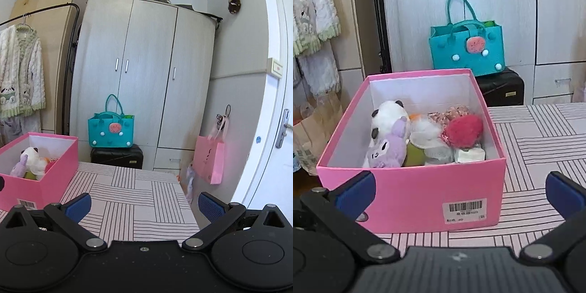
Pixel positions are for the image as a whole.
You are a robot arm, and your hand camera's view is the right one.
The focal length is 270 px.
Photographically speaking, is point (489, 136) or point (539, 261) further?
point (489, 136)

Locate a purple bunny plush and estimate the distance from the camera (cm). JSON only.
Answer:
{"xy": [387, 148], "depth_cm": 37.5}

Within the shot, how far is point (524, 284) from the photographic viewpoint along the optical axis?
2.02 inches

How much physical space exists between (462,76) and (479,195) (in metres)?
0.281

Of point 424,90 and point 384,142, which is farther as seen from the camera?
point 424,90

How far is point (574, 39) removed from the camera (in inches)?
46.09

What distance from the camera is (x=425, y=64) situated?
1.195 metres

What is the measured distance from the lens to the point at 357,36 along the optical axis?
119.3 centimetres

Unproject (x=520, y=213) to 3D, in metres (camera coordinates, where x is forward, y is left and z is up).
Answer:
(0.339, -0.105, -0.091)

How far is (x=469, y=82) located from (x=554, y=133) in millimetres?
192

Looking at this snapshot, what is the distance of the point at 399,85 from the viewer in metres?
0.507

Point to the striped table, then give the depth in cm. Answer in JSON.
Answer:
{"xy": [581, 148], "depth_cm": 43.8}

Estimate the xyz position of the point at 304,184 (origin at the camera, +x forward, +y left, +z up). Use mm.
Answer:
(1367, 755, -235)

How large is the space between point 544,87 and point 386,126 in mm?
1118

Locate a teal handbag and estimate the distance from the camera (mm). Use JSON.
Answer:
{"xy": [466, 48], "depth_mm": 978}

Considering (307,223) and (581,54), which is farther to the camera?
(581,54)

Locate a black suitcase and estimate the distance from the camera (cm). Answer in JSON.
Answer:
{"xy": [503, 87], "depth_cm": 105.1}

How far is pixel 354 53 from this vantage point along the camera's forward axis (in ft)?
4.067

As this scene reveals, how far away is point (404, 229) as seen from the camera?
1.060 feet

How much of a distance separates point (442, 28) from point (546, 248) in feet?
3.642

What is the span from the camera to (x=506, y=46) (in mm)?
1176

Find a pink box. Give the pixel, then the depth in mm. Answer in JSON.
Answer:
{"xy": [417, 195], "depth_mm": 285}

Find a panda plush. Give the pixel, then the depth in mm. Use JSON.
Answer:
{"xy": [387, 116], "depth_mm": 443}
